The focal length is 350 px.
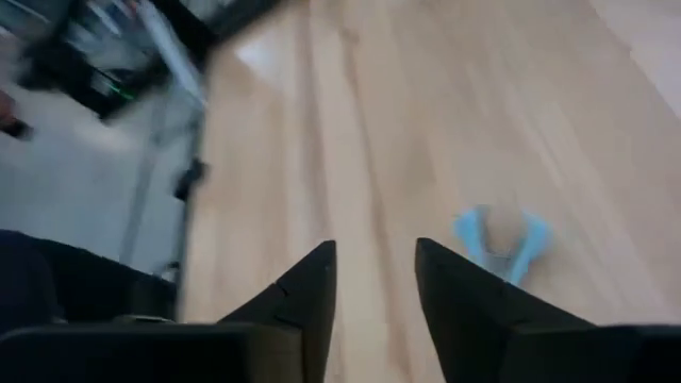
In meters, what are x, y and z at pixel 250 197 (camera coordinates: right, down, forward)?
(-0.096, 0.003, 0.362)

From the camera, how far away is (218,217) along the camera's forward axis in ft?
1.238

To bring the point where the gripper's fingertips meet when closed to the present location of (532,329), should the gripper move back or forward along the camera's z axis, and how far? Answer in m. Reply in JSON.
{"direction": "back", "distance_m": 0.055}

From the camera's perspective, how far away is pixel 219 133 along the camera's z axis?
1.449 ft

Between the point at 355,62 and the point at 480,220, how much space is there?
0.216 metres

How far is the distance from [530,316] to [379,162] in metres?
0.240

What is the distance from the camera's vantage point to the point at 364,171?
299 mm

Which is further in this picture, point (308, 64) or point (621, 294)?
point (308, 64)

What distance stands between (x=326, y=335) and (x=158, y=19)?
0.540m

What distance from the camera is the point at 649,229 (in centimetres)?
18.4

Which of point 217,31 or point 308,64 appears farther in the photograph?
point 217,31

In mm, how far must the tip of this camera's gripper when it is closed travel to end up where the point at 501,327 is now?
53

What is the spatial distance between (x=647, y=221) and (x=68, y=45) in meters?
0.769

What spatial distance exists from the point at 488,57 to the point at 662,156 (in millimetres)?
138

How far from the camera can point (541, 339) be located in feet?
0.162

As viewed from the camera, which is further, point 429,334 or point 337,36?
point 337,36

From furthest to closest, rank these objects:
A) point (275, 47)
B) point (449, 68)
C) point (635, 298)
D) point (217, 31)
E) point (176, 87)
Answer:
point (176, 87) → point (217, 31) → point (275, 47) → point (449, 68) → point (635, 298)

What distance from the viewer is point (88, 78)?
588 mm

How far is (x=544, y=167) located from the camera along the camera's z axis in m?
0.224

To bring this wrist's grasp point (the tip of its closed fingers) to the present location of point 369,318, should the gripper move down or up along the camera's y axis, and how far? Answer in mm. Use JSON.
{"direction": "down", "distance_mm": 70}

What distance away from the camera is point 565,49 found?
0.247 m

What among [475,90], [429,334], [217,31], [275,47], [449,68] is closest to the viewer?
[429,334]

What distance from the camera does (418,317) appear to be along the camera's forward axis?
0.229m

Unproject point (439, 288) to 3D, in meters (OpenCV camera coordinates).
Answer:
(0.024, 0.023, 0.085)

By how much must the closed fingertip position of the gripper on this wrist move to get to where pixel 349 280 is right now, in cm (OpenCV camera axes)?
(-0.5, 4.8, 15.7)

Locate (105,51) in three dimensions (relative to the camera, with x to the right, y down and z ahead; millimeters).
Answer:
(-426, -257, 614)

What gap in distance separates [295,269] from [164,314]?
1.084 feet
